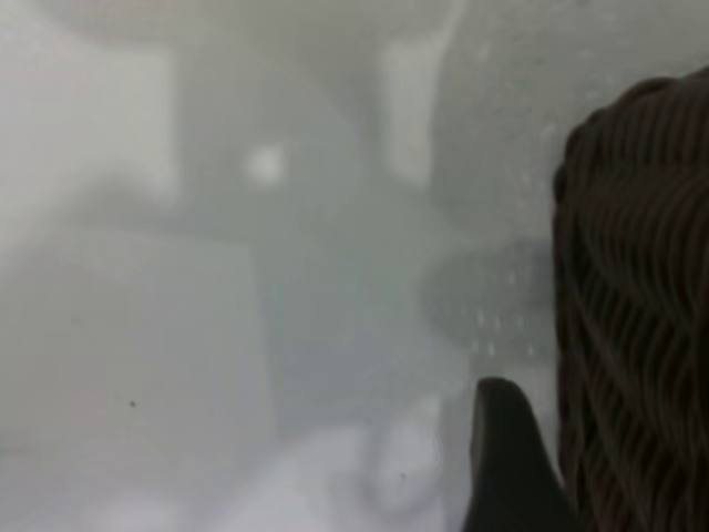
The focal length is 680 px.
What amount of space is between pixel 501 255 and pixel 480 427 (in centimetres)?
7.3

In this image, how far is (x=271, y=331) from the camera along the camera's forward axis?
173mm

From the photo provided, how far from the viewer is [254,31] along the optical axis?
6.10 inches

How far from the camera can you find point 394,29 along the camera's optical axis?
0.531ft

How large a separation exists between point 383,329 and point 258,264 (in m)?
0.04

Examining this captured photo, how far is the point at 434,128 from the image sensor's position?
0.557 ft

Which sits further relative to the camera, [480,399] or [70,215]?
[70,215]

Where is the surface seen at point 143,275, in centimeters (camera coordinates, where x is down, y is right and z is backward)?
(0.0, -5.2, -16.2)

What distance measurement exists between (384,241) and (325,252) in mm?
16

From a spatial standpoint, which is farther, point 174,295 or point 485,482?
point 174,295

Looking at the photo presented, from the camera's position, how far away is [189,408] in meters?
0.17

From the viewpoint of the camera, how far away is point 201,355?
0.17 m

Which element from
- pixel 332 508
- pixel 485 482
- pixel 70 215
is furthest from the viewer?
pixel 332 508

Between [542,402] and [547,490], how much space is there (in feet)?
0.36

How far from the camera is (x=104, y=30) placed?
14.8 centimetres

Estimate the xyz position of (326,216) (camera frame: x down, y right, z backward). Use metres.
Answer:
(-0.014, -0.009, -0.169)

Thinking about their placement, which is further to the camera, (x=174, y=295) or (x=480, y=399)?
(x=174, y=295)

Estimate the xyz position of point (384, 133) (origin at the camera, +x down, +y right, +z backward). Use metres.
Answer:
(-0.035, 0.006, -0.167)

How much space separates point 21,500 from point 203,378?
0.174 ft

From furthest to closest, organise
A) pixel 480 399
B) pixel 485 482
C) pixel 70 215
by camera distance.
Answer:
pixel 70 215
pixel 480 399
pixel 485 482

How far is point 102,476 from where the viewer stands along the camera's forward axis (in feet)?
0.56

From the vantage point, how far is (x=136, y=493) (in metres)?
0.17
